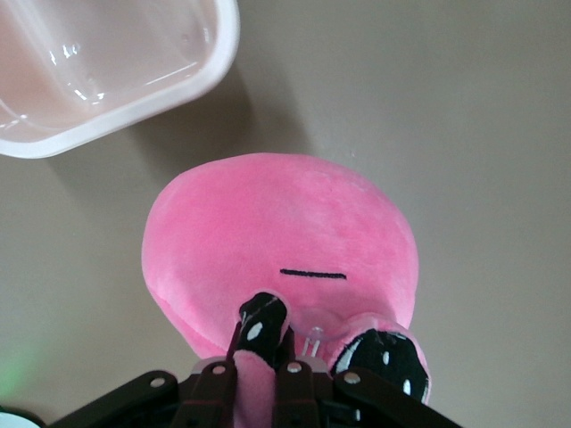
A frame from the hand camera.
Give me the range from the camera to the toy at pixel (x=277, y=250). 7.5 inches
